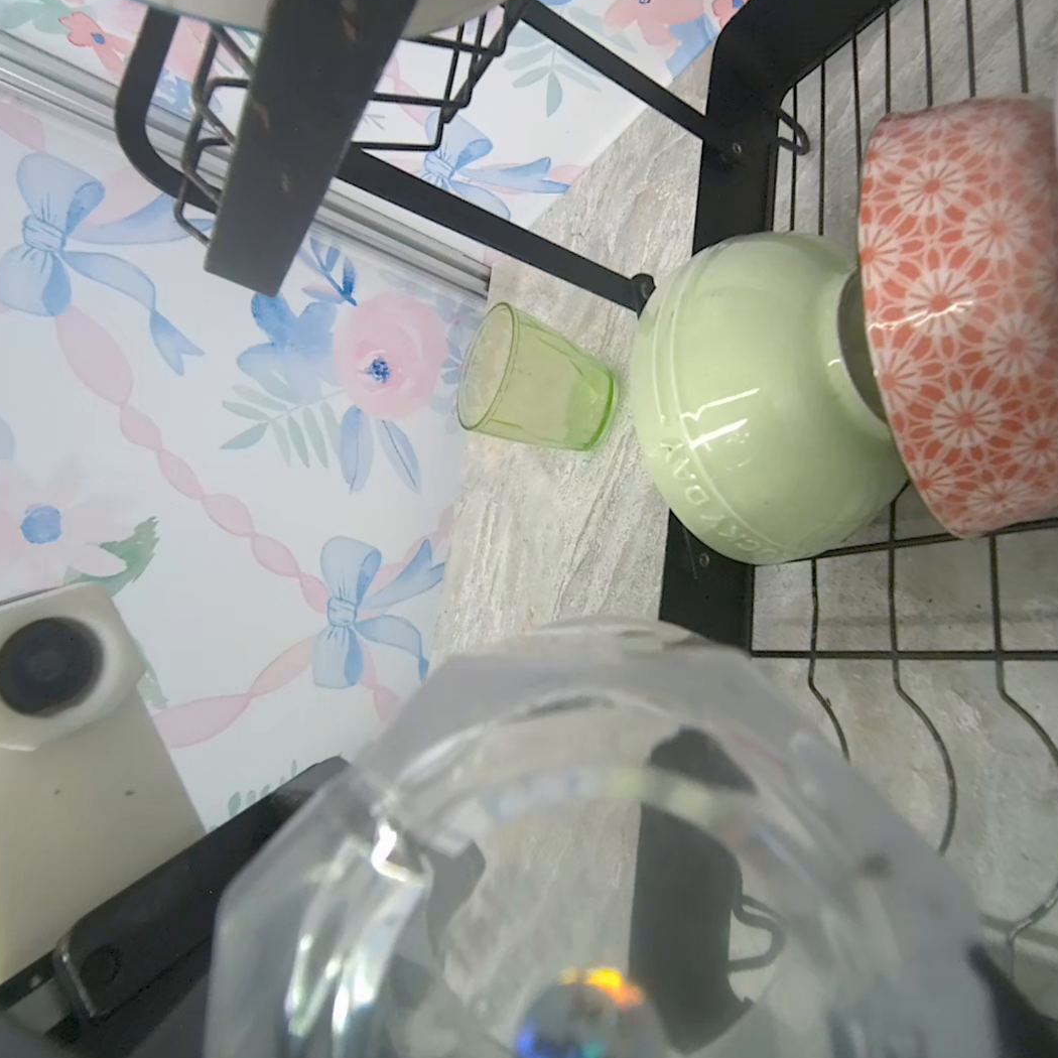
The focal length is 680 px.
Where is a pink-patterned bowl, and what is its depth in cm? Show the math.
Location: (1013, 410)
Opposite edges: (922, 112), (1046, 513)
Size in pixels = √((1046 − 922)² + (513 − 112)²) = 420 px
Actual size ≈ 9.9 cm
Distance = focal length × actual size ÷ size in pixels = 680 × 9.9 ÷ 420 = 16.0 cm
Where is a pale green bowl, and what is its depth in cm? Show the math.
Location: (771, 456)
Opposite edges: (720, 244), (795, 558)
Size in pixels = √((795 − 720)² + (558 − 244)²) = 323 px
Actual size ≈ 10.2 cm
Distance = focal length × actual size ÷ size in pixels = 680 × 10.2 ÷ 323 = 21.5 cm
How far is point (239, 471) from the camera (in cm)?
65.5
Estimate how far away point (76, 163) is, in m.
0.622
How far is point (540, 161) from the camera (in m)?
0.651
